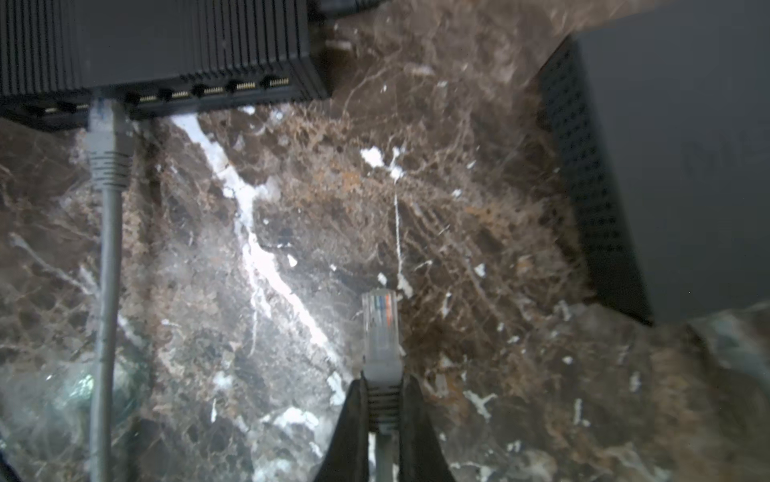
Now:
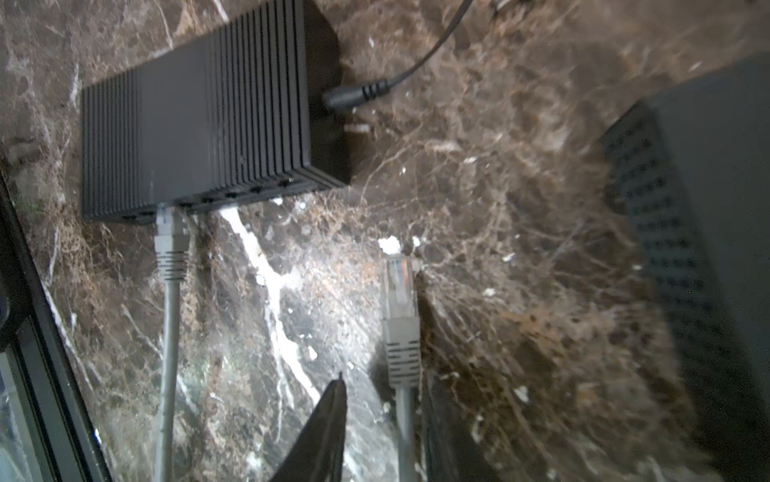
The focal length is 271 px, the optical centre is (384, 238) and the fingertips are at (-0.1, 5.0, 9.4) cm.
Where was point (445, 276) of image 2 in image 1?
[421, 182]
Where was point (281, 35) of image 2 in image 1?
out of view
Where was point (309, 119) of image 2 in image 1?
[307, 10]
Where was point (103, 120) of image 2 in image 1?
out of view
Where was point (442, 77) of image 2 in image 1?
[419, 10]
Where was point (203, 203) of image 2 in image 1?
[157, 100]
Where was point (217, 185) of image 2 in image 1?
[191, 69]
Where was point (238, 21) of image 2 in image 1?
out of view
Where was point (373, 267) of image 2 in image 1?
[355, 175]
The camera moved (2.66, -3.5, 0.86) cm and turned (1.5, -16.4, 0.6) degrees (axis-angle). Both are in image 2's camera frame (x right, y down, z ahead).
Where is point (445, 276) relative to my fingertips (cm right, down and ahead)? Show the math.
In image 1: (421, 182)
Lens distortion: small
Corrected for the turn = (421, 182) rotated by (-1.5, 16.4, -0.6) degrees = (505, 184)
Disparity in y = 184 − 276 = -92 px
Pixels from centre = 184 − 238 = -54 px
Depth = (focal length × move down − pixels from centre × move ahead) ÷ disparity = (271 × (-3.5) − (-54) × 0.86) ÷ (-92) = (-948.5 − (-46.44)) ÷ (-92) = -902.06 ÷ (-92) = 9.8 cm
Right of the camera = (x − centre x) × depth ÷ focal length = (445 − 384) × 9.8 ÷ 271 = 2.2 cm
Down from the camera = (y − centre y) × depth ÷ focal length = (276 − 238) × 9.8 ÷ 271 = 1.4 cm
From the fingertips = (right, down, depth) − fingertips = (2.2, 1.4, 9.8) − (-0.1, 5.0, 9.4) = (2.3, -3.6, 0.4) cm
If I closed now, would that point be between the fingertips? no
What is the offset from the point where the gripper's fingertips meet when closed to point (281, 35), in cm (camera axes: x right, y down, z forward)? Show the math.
In image 1: out of view, so can't triangulate
Depth by eye ≈ 10.3 cm
Right of the camera ≈ -3.9 cm
Down from the camera ≈ -7.3 cm
From the fingertips = (right, down, depth) − fingertips = (-3.9, -7.3, 10.3) − (-0.1, 5.0, 9.4) = (-3.8, -12.3, 0.9) cm
If I closed now, would that point be between the fingertips? no
